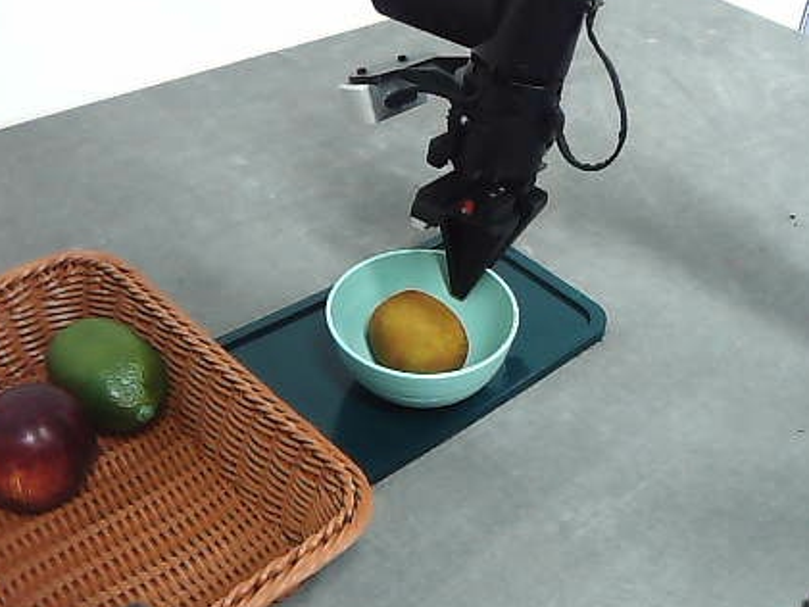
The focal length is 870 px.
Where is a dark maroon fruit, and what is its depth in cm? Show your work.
Pixel: (31, 444)
Endpoints: (12, 509), (53, 387)
Size in pixels = sqrt((53 - 12)^2 + (509 - 387)^2) = 129 px
Real size: about 6.6 cm
Distance from the camera = focal length * real size / size in pixels = 870 * 6.6 / 129 = 44.5 cm
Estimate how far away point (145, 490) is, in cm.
49.5
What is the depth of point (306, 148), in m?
0.788
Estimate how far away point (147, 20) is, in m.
0.811
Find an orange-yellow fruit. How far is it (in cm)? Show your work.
Pixel: (419, 333)
Endpoints: (367, 332), (465, 332)
Size in pixels = 465 - 367 = 98 px
Real size: about 6.4 cm
Distance from the camera = focal length * real size / size in pixels = 870 * 6.4 / 98 = 56.8 cm
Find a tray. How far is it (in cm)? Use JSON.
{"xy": [554, 306], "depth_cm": 65.0}
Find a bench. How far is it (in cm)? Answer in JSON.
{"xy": [775, 298], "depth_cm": 68.3}
